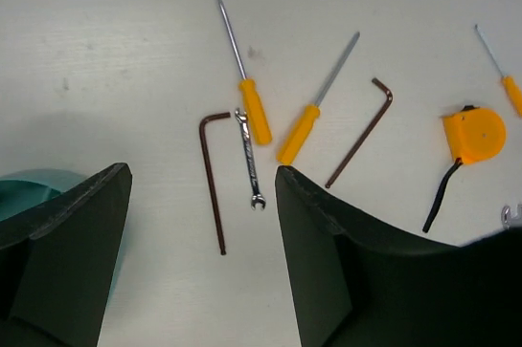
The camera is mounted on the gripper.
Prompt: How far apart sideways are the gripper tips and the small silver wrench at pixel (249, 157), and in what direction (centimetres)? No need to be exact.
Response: Approximately 4 centimetres right.

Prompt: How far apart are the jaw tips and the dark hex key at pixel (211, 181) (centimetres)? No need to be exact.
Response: Something like 24 centimetres.

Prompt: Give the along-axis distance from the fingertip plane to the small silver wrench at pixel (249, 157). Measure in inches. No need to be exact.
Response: 6 inches more.

